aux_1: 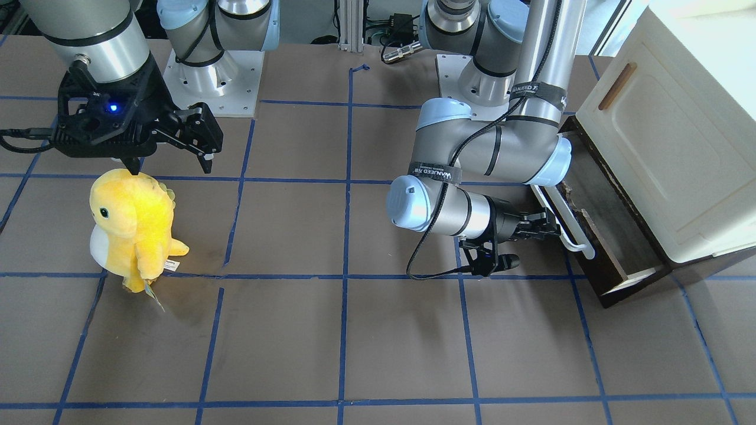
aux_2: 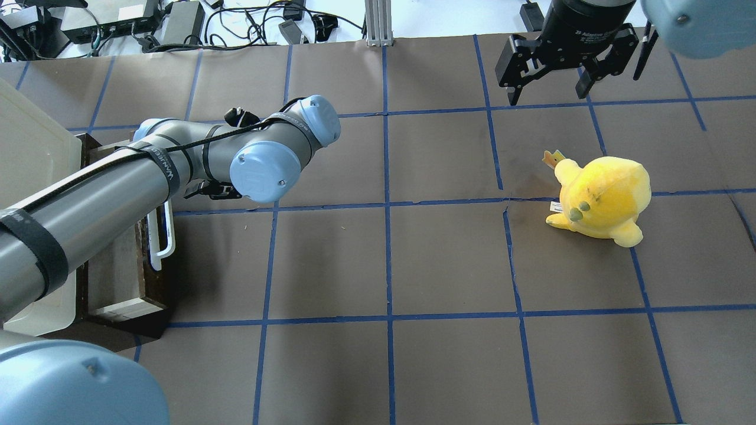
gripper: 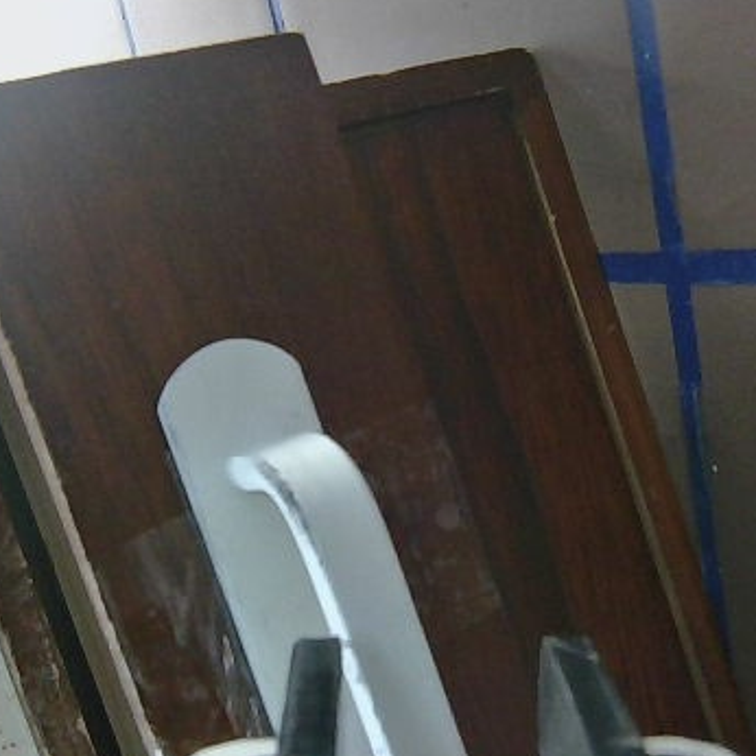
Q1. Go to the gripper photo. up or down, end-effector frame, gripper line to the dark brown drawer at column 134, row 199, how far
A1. 7.5 centimetres up

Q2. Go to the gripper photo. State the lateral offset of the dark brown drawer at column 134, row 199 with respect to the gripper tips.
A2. 5.9 centimetres left

